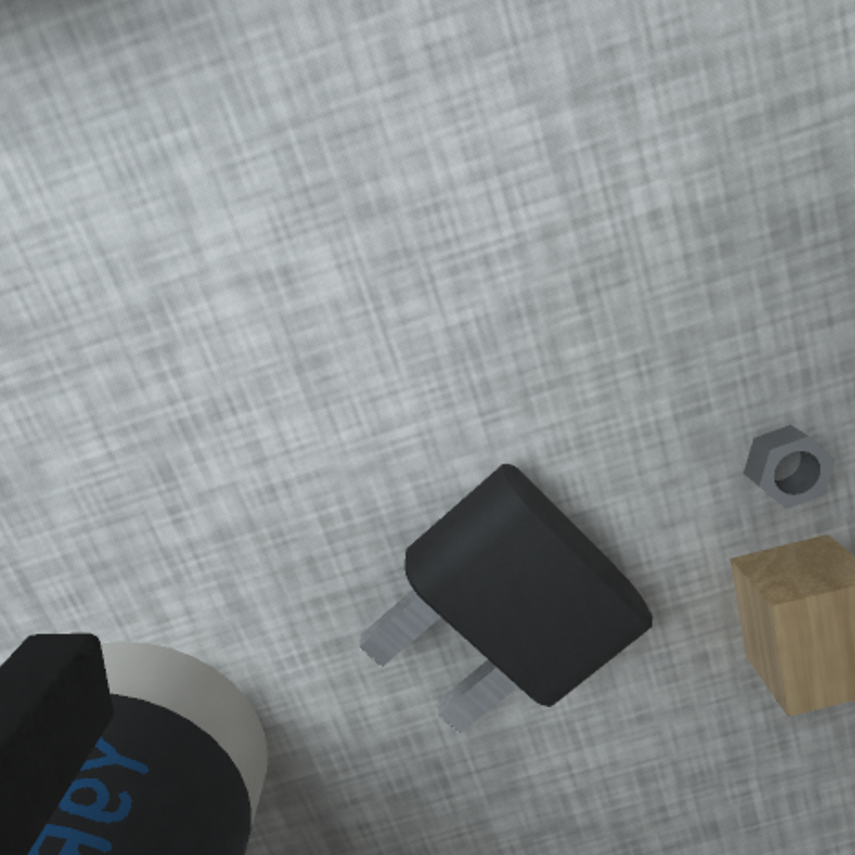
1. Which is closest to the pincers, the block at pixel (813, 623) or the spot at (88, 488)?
Closer one's the block at pixel (813, 623).
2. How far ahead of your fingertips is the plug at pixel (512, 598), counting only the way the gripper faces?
About 3.9 centimetres along the axis.
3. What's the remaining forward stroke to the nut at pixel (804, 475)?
5.3 centimetres in the pointing direction.
